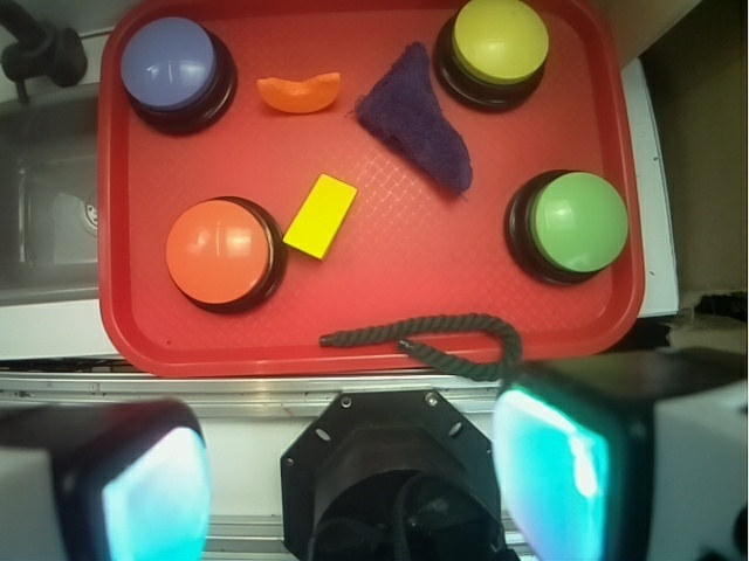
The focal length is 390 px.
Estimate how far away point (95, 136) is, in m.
0.290
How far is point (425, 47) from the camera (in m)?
0.301
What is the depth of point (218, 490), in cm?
27.6
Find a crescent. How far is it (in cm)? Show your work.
Pixel: (300, 91)
Edge pixels: (261, 97), (338, 91)
Apparent size = √((338 − 261)² + (97 − 91)²) = 77 px
True size ≈ 5.7 cm
Depth = focal length × true size ÷ apparent size = 390 × 5.7 ÷ 77 = 28.9 cm
